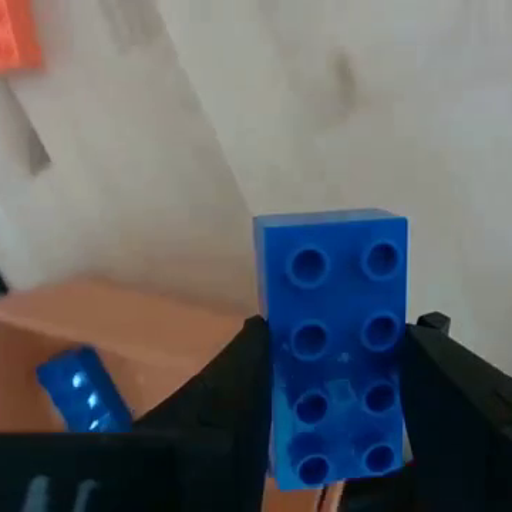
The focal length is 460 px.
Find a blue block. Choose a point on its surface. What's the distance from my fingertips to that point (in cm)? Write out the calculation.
Where the fingertips would meet: pixel (327, 336), depth: about 10.9 cm
Blue block: pixel (73, 376), depth: about 28.7 cm
Ahead = object depth - fingertip depth = 28.7 - 10.9 = 17.8 cm
Right of the fingertips: about -14.2 cm
Down from the fingertips: about 5.5 cm
Total distance = sqrt(ahead^2 + right^2 + down^2) = sqrt(17.8^2 + (-14.2)^2 + 5.5^2) = 23.4 cm
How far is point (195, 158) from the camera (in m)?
0.25
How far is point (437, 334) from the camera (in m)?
0.09
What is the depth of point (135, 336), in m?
0.21
